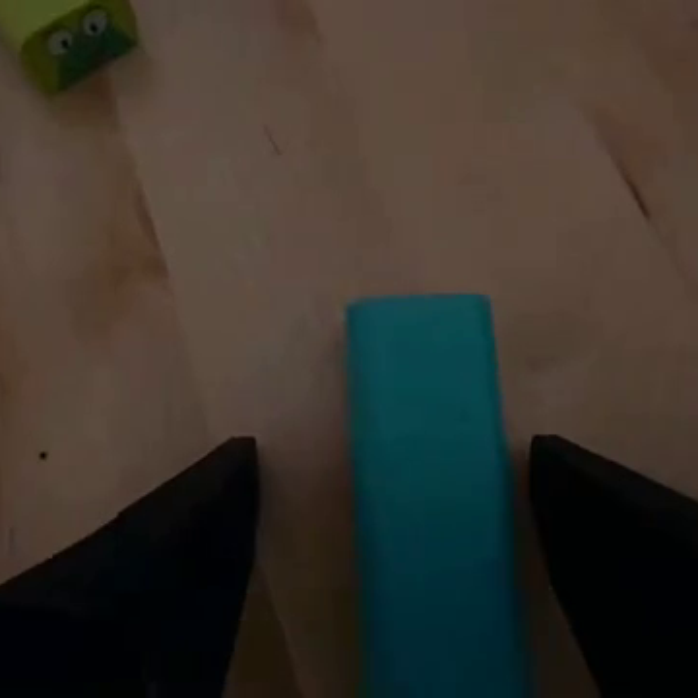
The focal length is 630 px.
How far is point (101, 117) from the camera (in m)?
0.122
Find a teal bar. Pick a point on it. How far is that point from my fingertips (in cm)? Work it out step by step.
Where the fingertips would meet: at (393, 464), depth ≈ 11.0 cm
Teal bar: at (433, 475), depth ≈ 8.7 cm
Forward = object depth − fingertip depth = 8.7 − 11.0 = -2.3 cm
Right of the fingertips ≈ 0.3 cm
Down from the fingertips ≈ -0.2 cm
Total distance = √(forward² + right² + down²) = √((-2.3)² + 0.3² + (-0.2)²) = 2.3 cm
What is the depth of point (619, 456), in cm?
10.4
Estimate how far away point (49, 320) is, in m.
0.110
